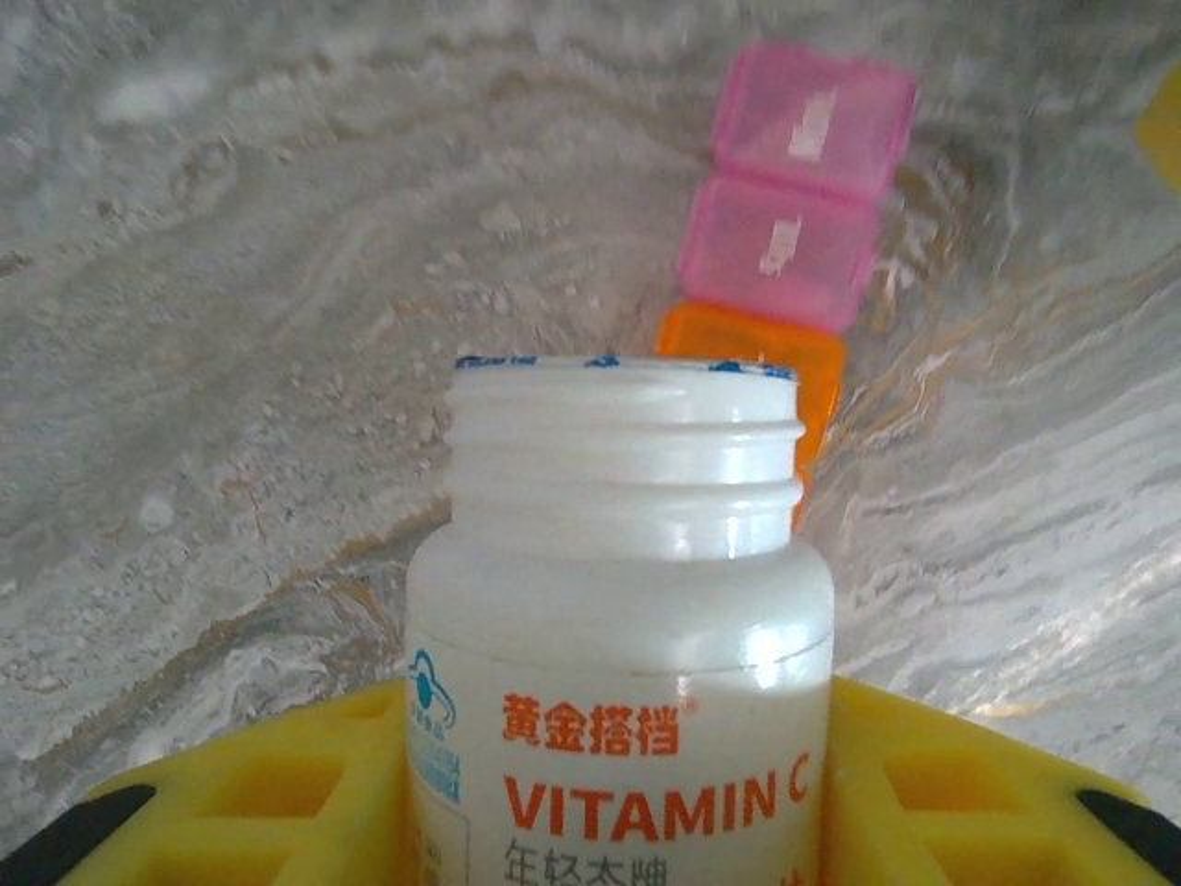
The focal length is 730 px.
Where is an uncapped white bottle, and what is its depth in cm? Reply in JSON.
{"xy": [628, 554], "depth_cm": 5.9}
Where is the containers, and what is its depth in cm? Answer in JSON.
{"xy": [785, 239], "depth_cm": 15.5}
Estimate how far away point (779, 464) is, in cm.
6.6
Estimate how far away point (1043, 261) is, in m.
0.171
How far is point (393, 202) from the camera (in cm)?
19.0
